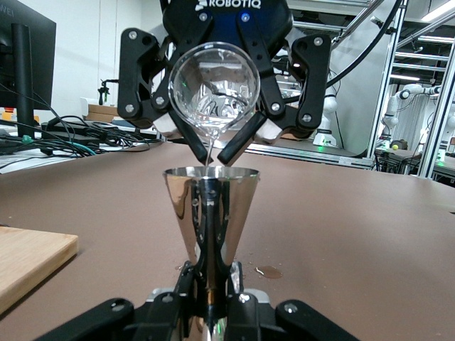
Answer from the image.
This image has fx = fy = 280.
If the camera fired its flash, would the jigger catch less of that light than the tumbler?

no

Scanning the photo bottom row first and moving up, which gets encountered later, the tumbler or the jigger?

the tumbler

